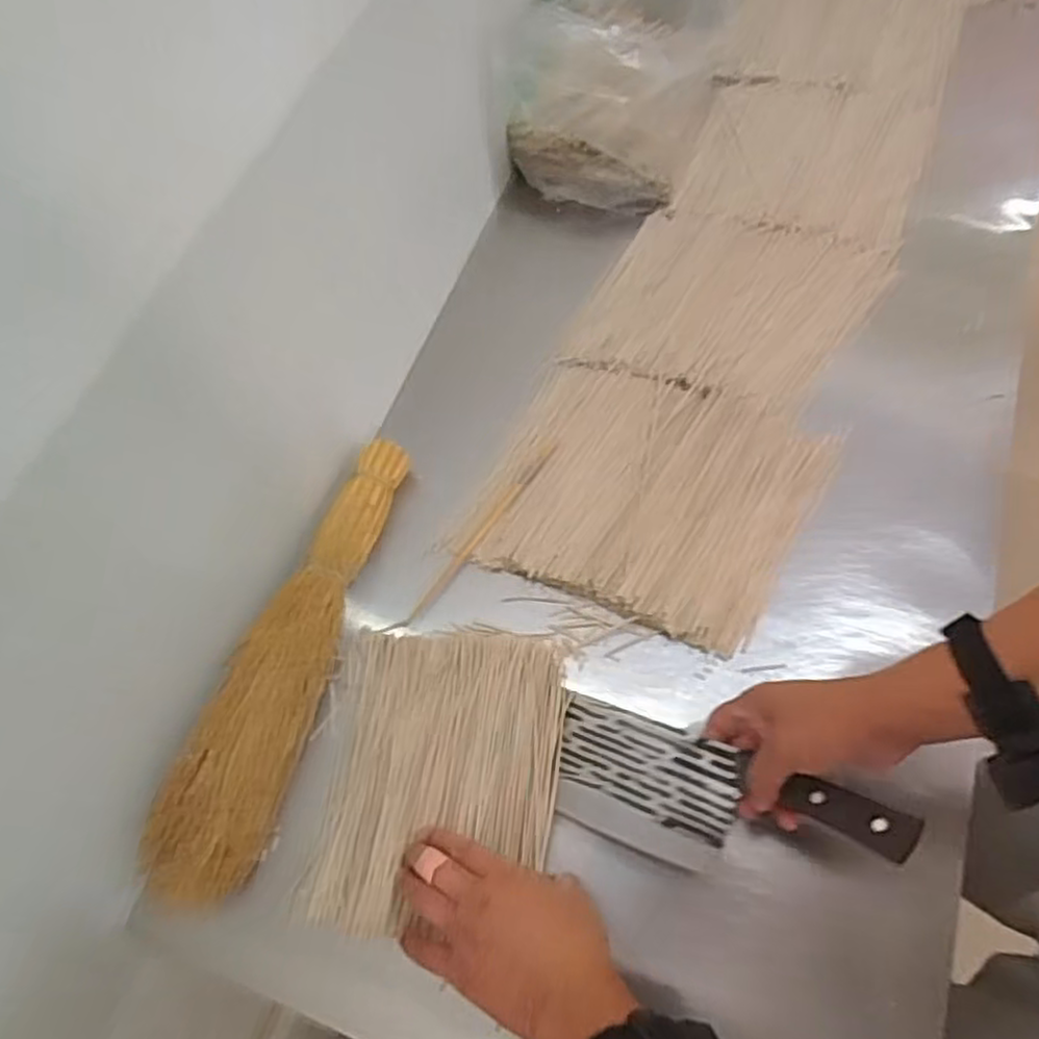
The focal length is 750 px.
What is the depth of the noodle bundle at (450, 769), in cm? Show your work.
Edges: (392, 632), (392, 938)
Real span ≈ 24.9 cm
Span in the image = 938 - 632 = 306 px
Distance from the camera = focal length · real span / span in the image = 750 · 24.9 / 306 = 61.0 cm
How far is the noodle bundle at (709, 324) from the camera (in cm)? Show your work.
Edges: (560, 358), (898, 246)
Real span ≈ 38.8 cm
Span in the image = √((898 - 560)² + (358 - 246)²) = 356 px
Distance from the camera = focal length · real span / span in the image = 750 · 38.8 / 356 = 81.7 cm
